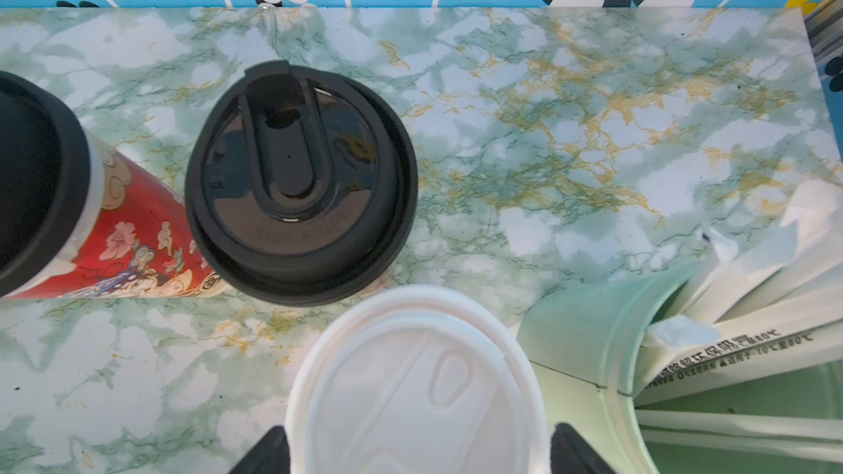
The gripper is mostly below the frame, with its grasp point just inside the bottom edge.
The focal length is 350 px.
Relative to the gripper, where exactly is the black-lidded cup near <302, 176>: left/right, above/below, ahead/behind? 1.5 inches to the left, 2.1 inches up, 2.2 inches forward
